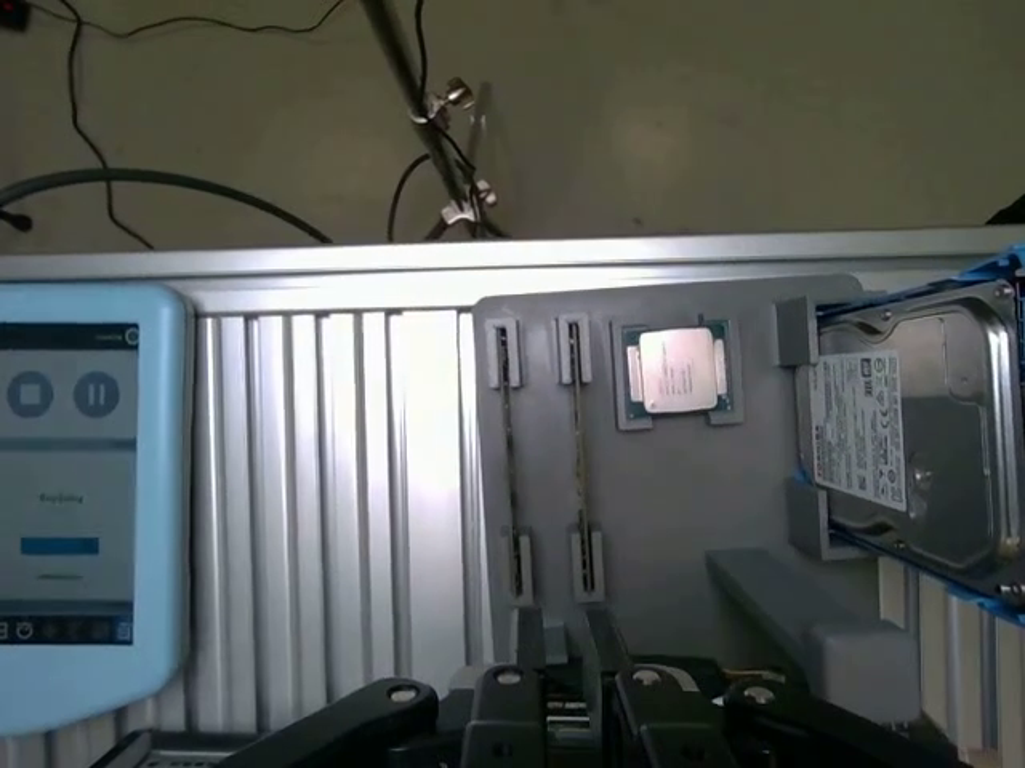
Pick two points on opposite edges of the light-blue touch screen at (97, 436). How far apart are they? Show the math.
Actual size ≈ 21.8 cm
Edge pixels: (97, 283), (97, 715)
Size in the image = 715 − 283 = 432 px
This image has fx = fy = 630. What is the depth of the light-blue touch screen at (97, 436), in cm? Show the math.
Depth = focal length × actual size / size in the image = 630 × 21.8 / 432 = 31.8 cm
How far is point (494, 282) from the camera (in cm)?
34.8
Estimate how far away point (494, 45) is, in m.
1.21
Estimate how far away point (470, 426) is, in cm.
34.9
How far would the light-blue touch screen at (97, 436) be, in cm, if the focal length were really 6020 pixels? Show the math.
Depth = focal length × actual size / size in the image = 6020 × 21.8 / 432 = 303.8 cm
